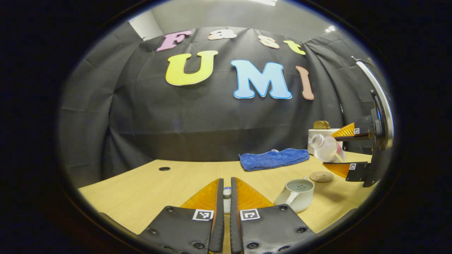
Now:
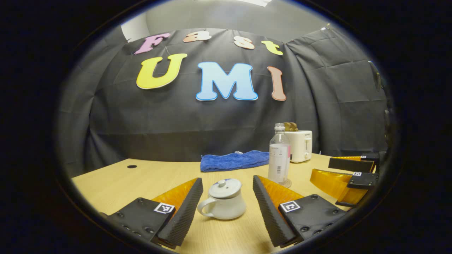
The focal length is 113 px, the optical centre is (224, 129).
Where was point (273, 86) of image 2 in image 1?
[303, 85]
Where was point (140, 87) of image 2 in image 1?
[170, 84]
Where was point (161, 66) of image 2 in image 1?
[192, 63]
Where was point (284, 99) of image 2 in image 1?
[312, 98]
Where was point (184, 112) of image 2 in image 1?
[222, 110]
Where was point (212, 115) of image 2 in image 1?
[250, 113]
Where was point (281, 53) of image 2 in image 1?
[304, 52]
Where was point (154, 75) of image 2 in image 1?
[185, 72]
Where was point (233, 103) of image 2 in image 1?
[269, 102]
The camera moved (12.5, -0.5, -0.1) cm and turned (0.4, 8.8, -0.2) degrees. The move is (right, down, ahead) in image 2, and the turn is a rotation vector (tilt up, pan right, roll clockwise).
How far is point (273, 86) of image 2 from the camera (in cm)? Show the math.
Same point in image 1: (303, 85)
Lens distortion: too large to triangulate
Depth by eye ≈ 72.5 cm
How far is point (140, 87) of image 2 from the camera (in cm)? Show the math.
Same point in image 1: (170, 84)
Lens distortion: too large to triangulate
Depth by eye ≈ 51.7 cm
